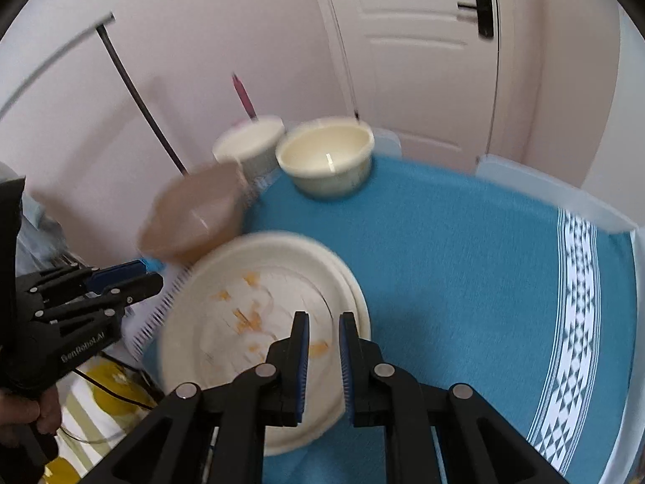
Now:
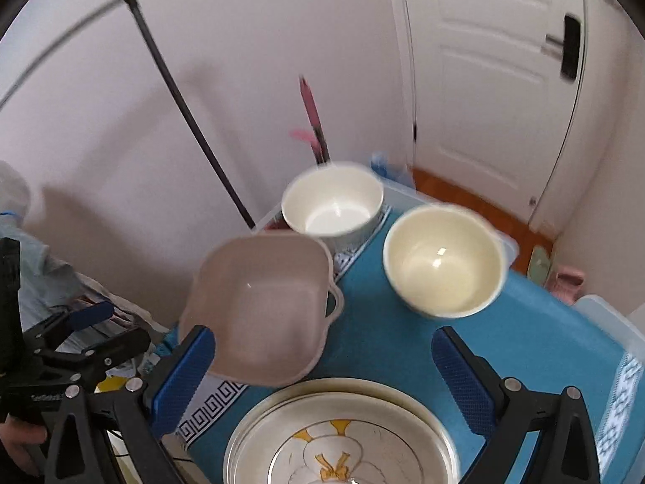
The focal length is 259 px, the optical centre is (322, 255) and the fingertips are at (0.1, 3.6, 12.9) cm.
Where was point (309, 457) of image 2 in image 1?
[227, 314]
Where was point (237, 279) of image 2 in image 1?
[181, 210]
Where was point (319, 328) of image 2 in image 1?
[230, 215]
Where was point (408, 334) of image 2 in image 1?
[309, 214]
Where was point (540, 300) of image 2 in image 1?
[437, 176]
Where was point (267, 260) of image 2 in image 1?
[201, 190]
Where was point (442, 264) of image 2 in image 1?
[335, 164]
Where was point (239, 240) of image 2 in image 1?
[178, 184]
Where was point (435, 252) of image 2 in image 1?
[328, 157]
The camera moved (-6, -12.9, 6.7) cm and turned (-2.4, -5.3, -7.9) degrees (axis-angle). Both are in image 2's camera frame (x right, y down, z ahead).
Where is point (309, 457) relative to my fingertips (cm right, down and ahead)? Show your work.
In image 1: (227, 314)
Lens distortion: too large to triangulate
Depth by eye ≈ 15.9 cm
Right of the camera ≈ -1.0 cm
Down from the camera ≈ 16.1 cm
From the fingertips = (right, down, depth) − fingertips = (-1.0, 16.1, 15.9) − (0.1, 3.6, 12.9) = (-1.1, 12.5, 3.0) cm
Between the fingers? no
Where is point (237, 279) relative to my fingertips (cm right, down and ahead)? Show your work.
In image 1: (181, 210)
Lens distortion: too large to triangulate
Depth by eye ≈ 26.6 cm
Right of the camera ≈ -9.1 cm
Down from the camera ≈ 2.5 cm
From the fingertips = (right, down, depth) − fingertips = (-9.1, 2.5, 26.6) − (0.1, 3.6, 12.9) = (-9.2, -1.1, 13.7) cm
Between the fingers? no
